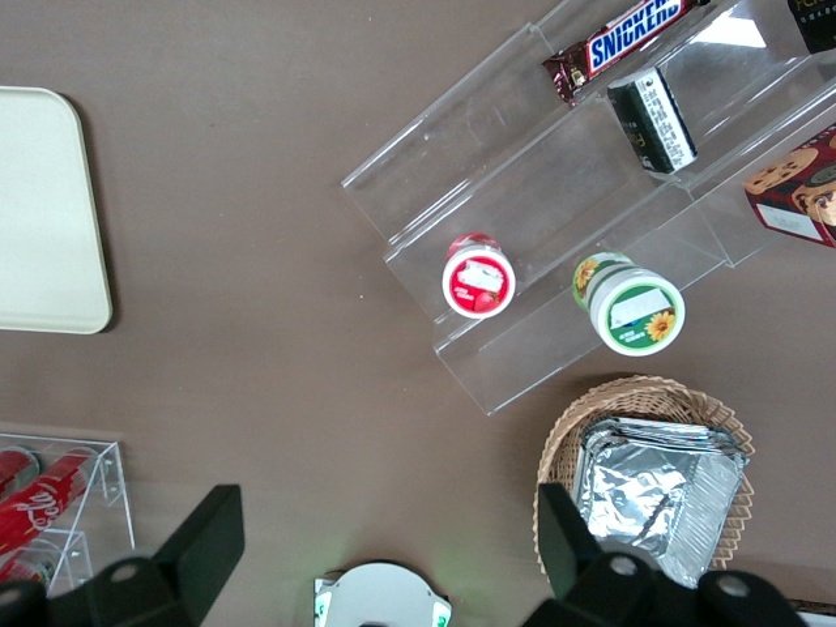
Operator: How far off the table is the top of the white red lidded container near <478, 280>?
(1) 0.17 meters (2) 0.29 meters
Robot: 1
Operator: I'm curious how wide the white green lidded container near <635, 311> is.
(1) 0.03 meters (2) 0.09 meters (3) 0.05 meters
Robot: 3
